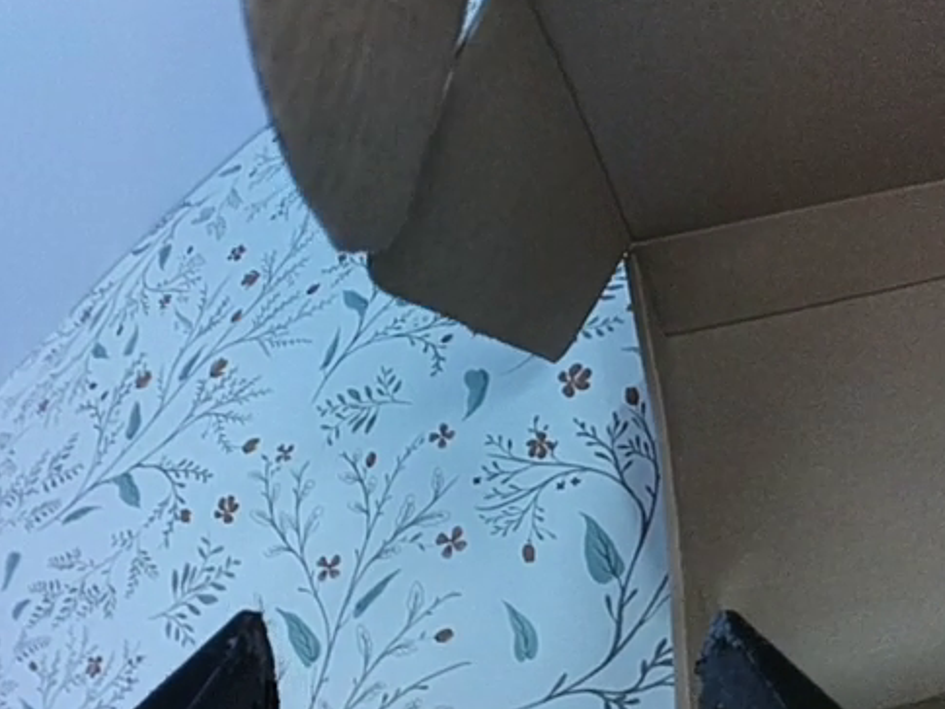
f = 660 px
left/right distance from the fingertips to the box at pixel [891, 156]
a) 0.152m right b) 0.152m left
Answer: a)
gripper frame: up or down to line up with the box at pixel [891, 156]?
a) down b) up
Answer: b)
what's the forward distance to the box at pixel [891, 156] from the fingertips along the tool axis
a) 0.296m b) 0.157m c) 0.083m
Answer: b)
